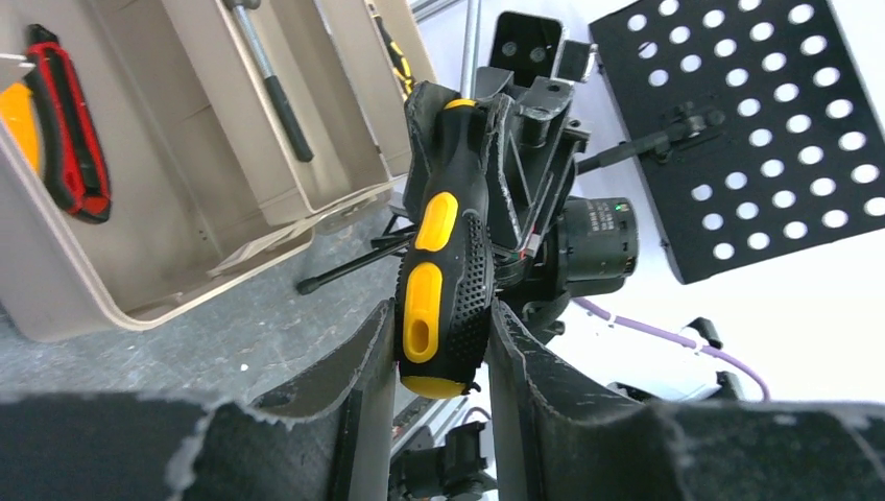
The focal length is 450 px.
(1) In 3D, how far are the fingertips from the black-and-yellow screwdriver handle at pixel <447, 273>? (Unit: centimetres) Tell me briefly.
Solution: approx 2.1 centimetres
